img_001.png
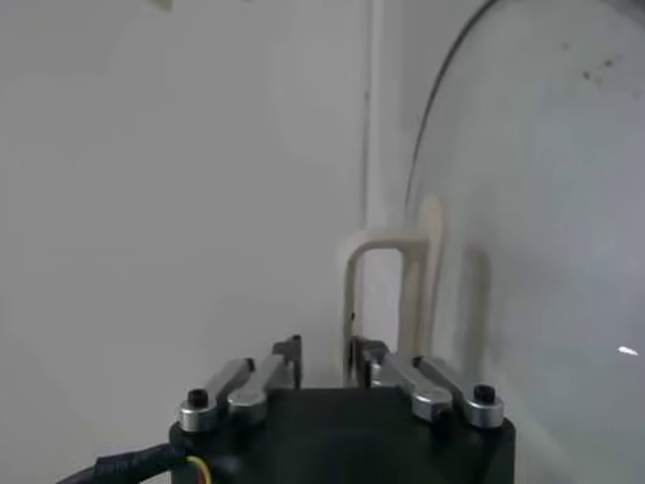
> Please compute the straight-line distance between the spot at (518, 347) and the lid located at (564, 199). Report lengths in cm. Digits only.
7.0
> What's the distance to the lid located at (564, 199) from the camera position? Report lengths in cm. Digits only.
16.3
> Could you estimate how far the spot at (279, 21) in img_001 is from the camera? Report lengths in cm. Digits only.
57.6
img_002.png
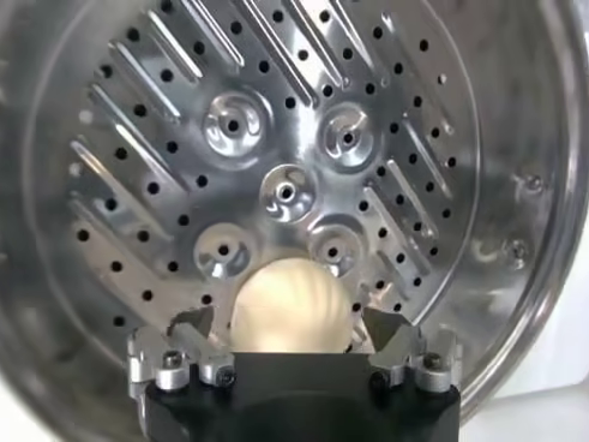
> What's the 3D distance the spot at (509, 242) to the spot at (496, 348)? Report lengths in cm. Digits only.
6.7
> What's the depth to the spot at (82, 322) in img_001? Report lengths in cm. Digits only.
65.9
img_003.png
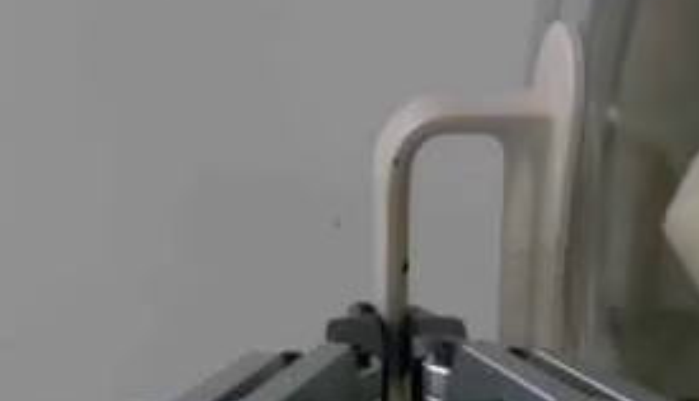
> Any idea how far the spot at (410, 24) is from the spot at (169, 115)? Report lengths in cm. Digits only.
16.3
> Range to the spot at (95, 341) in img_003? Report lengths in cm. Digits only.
57.3
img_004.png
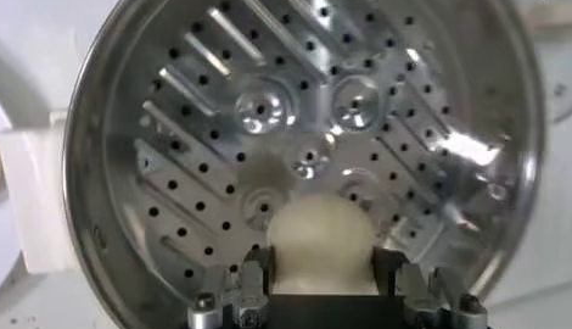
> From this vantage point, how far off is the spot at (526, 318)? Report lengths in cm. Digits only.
57.4
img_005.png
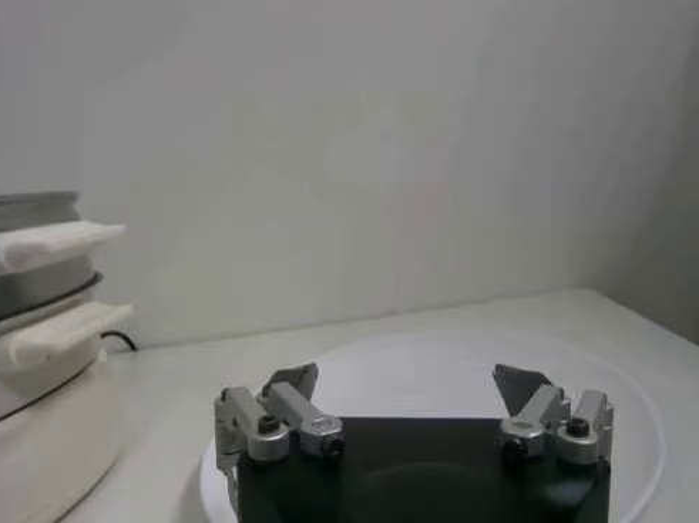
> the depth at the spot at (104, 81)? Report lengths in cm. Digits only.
63.0
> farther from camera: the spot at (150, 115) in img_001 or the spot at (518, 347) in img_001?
spot at (150, 115) in img_001
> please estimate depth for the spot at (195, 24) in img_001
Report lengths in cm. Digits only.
56.5
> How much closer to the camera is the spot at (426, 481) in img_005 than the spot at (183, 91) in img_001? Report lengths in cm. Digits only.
45.3
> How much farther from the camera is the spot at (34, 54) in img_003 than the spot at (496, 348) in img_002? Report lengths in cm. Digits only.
28.0
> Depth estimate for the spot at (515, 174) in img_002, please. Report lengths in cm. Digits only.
25.7
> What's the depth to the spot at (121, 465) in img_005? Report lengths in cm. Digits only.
40.0
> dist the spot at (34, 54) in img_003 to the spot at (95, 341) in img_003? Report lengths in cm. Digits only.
19.6
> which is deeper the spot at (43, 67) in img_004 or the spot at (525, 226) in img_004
spot at (43, 67) in img_004
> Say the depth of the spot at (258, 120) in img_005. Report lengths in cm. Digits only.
63.9
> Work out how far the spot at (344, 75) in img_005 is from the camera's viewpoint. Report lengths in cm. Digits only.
62.8
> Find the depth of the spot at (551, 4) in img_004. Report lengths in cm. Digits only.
43.2
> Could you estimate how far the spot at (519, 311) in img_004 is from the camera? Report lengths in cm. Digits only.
59.2
